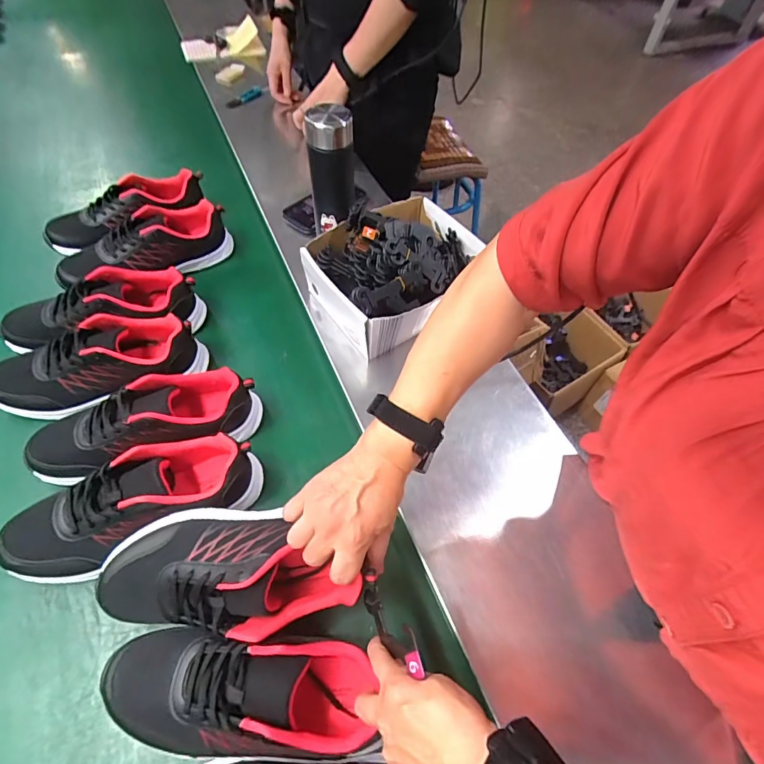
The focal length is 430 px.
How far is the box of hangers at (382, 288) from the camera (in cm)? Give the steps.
Edges: (329, 318), (452, 217)
Real size parallel to the image plane ≈ 24.2 cm
Size in the image = √((452 - 329)² + (318 - 217)²) = 159 px
Depth = focal length × real size / size in the image = 430 × 24.2 / 159 = 65.4 cm
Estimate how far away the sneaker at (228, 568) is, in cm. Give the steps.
Edges: (99, 576), (362, 575)
Real size parallel to the image plane ≈ 25.2 cm
Size in the image = √((362 - 99)² + (576 - 575)²) = 263 px
Depth = focal length × real size / size in the image = 430 × 25.2 / 263 = 41.2 cm
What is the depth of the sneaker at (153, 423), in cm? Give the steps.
Edges: (23, 458), (260, 398)
Real size parallel to the image plane ≈ 30.3 cm
Size in the image = √((260 - 23)² + (458 - 398)²) = 244 px
Depth = focal length × real size / size in the image = 430 × 30.3 / 244 = 53.4 cm
